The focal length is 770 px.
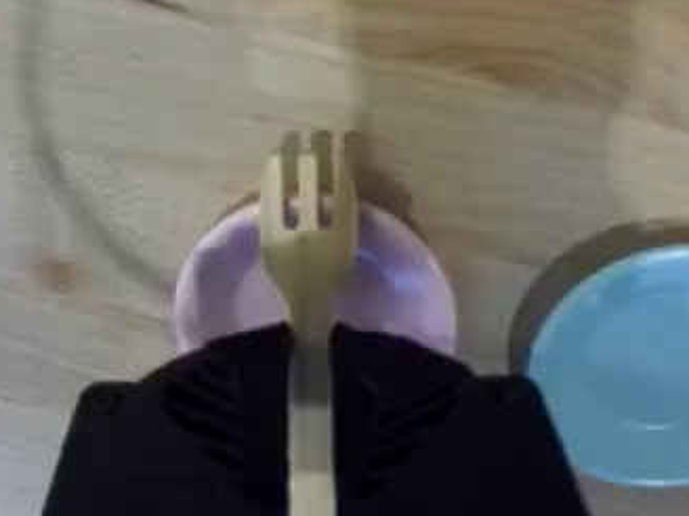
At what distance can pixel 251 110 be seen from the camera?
200mm

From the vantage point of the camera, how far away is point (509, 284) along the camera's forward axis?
8.58 inches

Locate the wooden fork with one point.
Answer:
(305, 250)

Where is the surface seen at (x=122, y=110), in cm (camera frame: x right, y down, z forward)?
(-5.9, -3.9, 20.2)

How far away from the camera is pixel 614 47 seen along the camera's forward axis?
0.190 meters

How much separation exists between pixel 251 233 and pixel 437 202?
0.051 m

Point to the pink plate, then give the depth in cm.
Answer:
(213, 286), 21.4 cm

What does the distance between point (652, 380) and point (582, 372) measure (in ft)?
0.066

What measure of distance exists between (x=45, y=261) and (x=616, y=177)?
161mm

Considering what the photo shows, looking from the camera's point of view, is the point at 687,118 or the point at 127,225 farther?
the point at 127,225

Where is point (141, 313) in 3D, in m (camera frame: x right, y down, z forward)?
(-0.061, 0.017, 0.228)

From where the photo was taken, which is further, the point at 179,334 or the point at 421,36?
the point at 179,334

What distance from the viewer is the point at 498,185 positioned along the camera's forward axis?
20.6 centimetres

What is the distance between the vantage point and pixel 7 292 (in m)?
0.227

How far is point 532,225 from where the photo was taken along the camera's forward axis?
210mm

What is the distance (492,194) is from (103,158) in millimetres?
105

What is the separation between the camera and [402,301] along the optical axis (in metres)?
0.212

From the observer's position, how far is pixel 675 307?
0.212 meters
